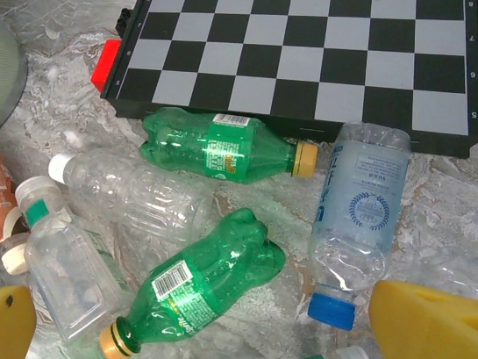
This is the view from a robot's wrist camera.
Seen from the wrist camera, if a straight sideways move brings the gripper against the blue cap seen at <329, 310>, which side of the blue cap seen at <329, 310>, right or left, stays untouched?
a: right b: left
a
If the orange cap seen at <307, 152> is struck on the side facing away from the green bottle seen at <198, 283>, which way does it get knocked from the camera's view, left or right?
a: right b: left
b
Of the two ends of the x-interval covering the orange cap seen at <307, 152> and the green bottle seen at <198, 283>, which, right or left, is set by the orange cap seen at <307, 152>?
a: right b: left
a
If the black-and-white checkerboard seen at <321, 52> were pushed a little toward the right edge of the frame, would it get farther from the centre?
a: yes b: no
a
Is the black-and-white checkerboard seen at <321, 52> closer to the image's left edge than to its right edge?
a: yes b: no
b
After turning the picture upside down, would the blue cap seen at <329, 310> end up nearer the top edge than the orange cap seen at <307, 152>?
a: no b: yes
b
